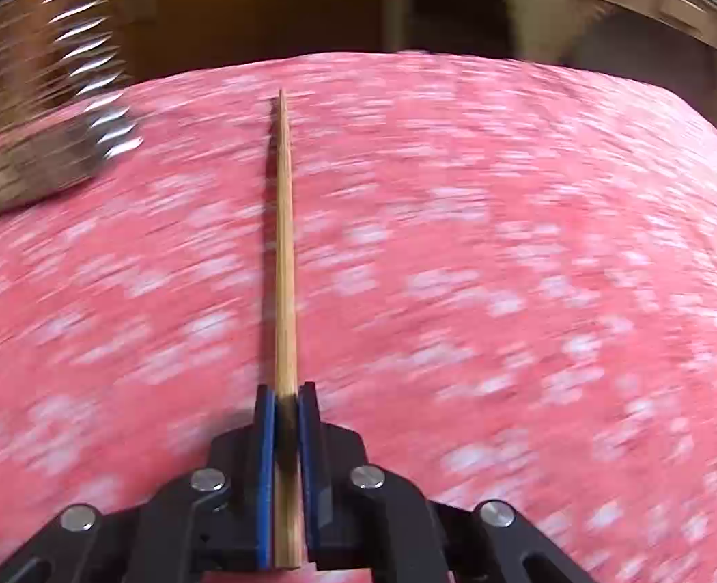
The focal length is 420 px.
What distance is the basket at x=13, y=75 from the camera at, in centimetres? 14.7 cm
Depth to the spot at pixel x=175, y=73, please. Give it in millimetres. 1092 mm
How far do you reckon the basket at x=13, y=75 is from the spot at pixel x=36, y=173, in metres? 0.061 m
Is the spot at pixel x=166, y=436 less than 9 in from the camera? yes
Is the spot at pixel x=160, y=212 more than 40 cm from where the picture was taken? no
